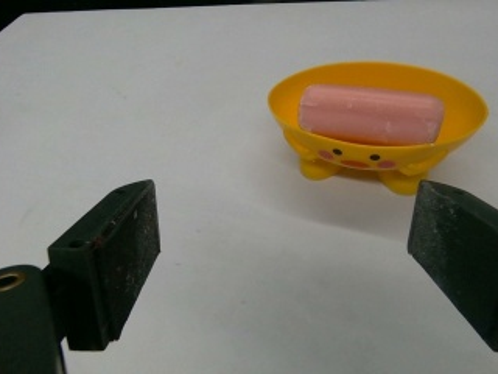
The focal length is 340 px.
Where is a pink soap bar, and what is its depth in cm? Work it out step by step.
Position in the image: (349, 112)
Edges: (299, 109), (441, 123)
Span in pixels = sqrt((441 - 299)**2 + (123 - 109)**2) = 143 px
Physical span ~ 7.5 cm
Distance from the camera = focal length * physical span / span in pixels = 340 * 7.5 / 143 = 17.8 cm
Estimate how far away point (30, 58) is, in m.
0.459
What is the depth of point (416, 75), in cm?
21.6
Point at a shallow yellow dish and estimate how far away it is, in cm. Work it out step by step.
Position in the image: (402, 164)
Edges: (270, 106), (466, 140)
Span in pixels = sqrt((466 - 270)**2 + (140 - 106)**2) = 199 px
Physical span ~ 11.5 cm
Distance from the camera = focal length * physical span / span in pixels = 340 * 11.5 / 199 = 19.6 cm
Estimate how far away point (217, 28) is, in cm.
40.3
